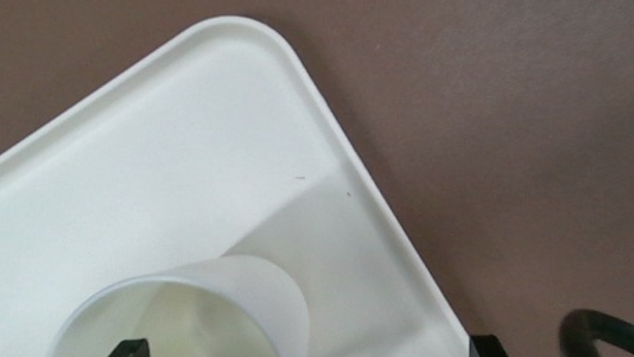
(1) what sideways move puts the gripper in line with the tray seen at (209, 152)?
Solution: Left 4.7 cm
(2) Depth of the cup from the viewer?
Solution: 22.9 cm
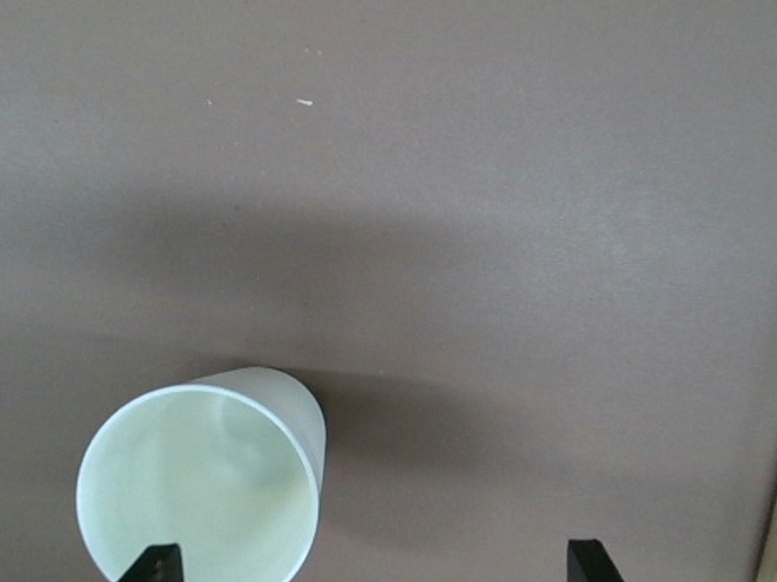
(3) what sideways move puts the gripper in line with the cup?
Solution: Left 7.7 cm
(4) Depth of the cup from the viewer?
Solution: 27.3 cm
